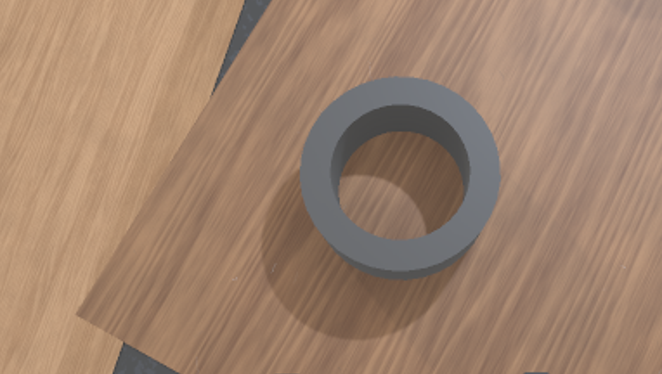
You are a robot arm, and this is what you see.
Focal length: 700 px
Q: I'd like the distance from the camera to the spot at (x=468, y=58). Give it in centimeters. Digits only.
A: 44.1
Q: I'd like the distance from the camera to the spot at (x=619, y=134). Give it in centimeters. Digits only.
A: 41.9
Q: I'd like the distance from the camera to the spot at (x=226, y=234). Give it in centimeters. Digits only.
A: 43.2
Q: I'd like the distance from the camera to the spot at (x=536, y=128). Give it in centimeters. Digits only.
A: 42.5
